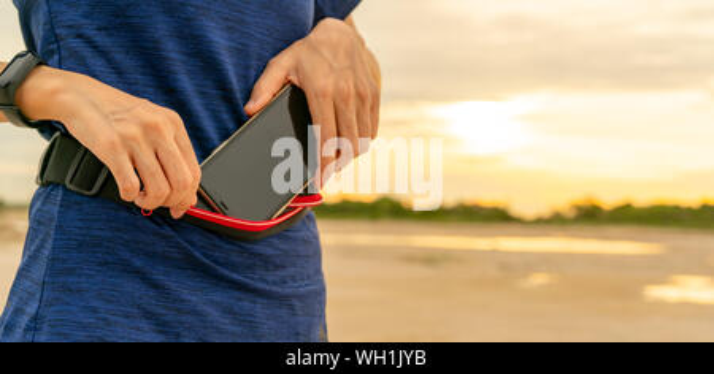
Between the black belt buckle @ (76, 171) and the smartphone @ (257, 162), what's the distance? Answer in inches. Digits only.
6.3
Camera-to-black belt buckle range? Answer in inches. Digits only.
31.4
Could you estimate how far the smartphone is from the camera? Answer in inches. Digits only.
35.0
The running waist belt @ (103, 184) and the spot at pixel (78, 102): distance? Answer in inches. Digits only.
2.9
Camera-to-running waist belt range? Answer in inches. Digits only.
31.5
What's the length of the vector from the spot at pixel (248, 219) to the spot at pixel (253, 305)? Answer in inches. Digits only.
2.8
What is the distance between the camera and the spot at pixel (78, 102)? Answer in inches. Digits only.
29.8
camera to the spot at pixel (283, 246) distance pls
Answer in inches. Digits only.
34.4
